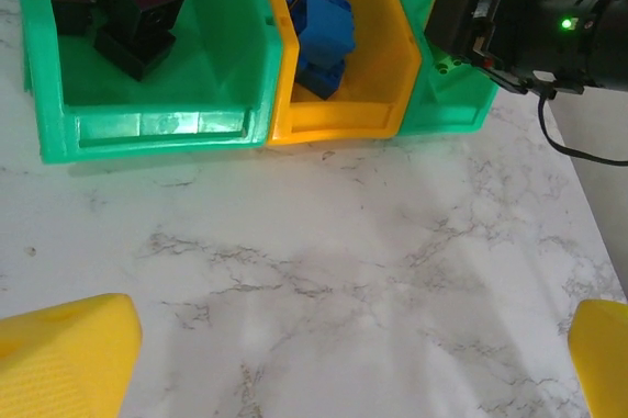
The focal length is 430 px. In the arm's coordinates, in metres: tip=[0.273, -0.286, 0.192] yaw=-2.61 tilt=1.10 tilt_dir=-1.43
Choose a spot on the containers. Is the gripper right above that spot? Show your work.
Containers: at (154, 127)
Going straight down, the gripper lands at: (154, 357)
Gap right in the image ≈ -0.032 m
Gap up in the image ≈ 0.110 m
Image right, in the arm's axes = (cos(yaw), sin(yaw)) = (cos(-2.61), sin(-2.61)) = (-0.862, -0.507)
Image up, in the arm's axes = (-sin(yaw), cos(yaw)) = (0.507, -0.862)
Move = gap right × image right + gap up × image up = -0.032 × (-0.862, -0.507) + 0.110 × (0.507, -0.862) = (0.083, -0.079) m
Target = tip + move = (0.273, -0.286) + (0.083, -0.079) = (0.356, -0.365) m
Distance to move = √(0.083² + (-0.079)²) = 0.115 m
Lined up (within 0.02 m)? 0.115 ≥ 0.02, so no
